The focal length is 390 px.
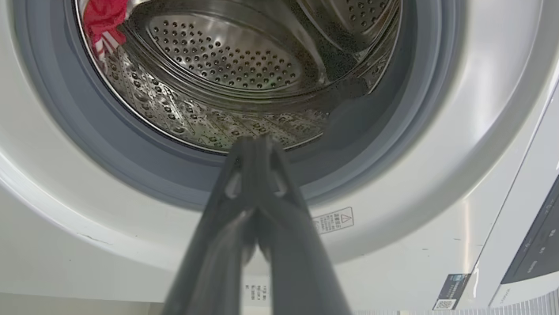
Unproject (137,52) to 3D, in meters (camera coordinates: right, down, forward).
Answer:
(-0.254, -0.187, 0.674)

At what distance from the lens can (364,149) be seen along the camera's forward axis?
1.178 ft

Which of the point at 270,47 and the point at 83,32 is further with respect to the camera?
the point at 270,47

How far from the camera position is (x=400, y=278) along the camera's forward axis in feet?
1.42

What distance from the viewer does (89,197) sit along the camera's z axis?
0.40m

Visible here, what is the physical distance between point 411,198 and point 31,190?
14.72 inches

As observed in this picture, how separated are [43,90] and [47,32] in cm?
5.3

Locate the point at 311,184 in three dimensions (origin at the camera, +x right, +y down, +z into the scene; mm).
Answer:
(30, 25, 379)

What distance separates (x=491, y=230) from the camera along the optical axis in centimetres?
39.4

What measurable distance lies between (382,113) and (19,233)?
0.39 meters

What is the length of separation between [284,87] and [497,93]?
18.49 inches

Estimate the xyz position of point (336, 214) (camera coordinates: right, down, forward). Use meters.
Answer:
(0.057, 0.057, 0.405)

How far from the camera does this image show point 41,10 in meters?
0.28

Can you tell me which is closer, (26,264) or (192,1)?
(26,264)

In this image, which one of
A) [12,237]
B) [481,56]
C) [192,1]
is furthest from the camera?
[192,1]

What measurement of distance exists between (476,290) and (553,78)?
0.851 ft

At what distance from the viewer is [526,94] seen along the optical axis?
304 millimetres

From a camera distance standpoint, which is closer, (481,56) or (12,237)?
(481,56)

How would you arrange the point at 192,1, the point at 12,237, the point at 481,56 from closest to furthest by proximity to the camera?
the point at 481,56, the point at 12,237, the point at 192,1

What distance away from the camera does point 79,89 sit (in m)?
0.35

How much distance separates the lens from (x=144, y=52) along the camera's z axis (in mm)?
682

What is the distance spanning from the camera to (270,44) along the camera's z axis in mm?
691

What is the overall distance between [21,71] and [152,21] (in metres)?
0.39
